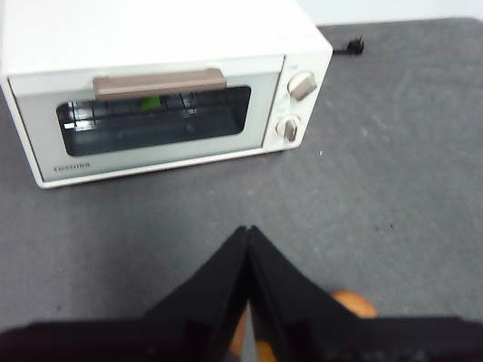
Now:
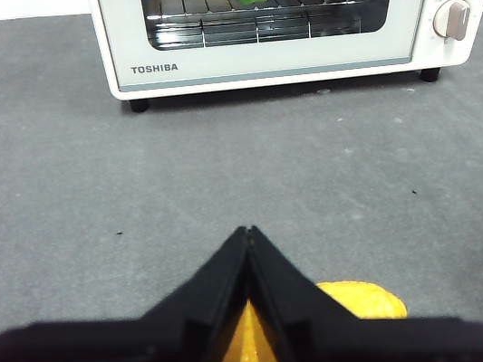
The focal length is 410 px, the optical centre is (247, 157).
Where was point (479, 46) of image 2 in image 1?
[319, 110]
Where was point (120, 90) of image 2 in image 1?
[43, 181]
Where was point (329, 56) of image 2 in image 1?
[204, 149]
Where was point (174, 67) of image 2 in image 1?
[87, 165]
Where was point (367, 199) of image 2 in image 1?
hidden
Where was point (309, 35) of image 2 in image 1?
[189, 139]
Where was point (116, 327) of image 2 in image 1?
on the gripper
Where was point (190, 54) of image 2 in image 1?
[99, 157]
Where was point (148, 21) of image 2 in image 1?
[66, 140]
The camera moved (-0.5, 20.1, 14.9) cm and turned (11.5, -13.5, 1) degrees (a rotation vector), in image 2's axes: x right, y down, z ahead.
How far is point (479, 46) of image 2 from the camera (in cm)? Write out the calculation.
In image 1: (319, 110)
Lens distortion: small
With the camera's turn undone = (319, 110) rotated by (-11.5, 13.5, -1) degrees = (425, 190)
Disparity in y = 190 - 46 = 144 px
Pixels from centre = 190 - 157 = 33 px
Depth = (focal length · move down - pixels from centre · move ahead) / disparity = (410 · 20.1 - 33 · 14.9) / 144 = (8241 - 491.7) / 144 = 7749.3 / 144 = 53.8 cm
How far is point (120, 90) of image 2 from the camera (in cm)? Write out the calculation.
In image 1: (43, 181)
Lens distortion: small
With the camera's turn undone = (43, 181) rotated by (-11.5, 13.5, -1) degrees = (150, 263)
Disparity in y = 263 - 90 = 173 px
Pixels from centre = 263 - 157 = 106 px
Depth = (focal length · move down - pixels from centre · move ahead) / disparity = (410 · 20.1 - 106 · 14.9) / 173 = (8241 - 1579.4) / 173 = 6661.6 / 173 = 38.5 cm
